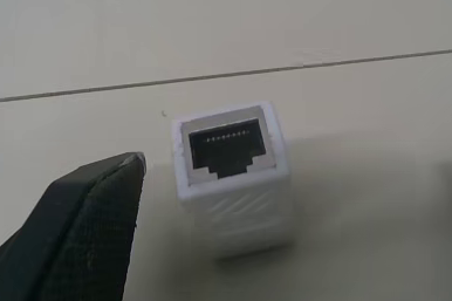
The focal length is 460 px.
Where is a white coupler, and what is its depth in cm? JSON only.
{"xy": [233, 177], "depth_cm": 8.7}
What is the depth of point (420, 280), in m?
0.100
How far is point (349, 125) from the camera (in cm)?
12.3
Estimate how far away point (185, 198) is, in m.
0.085
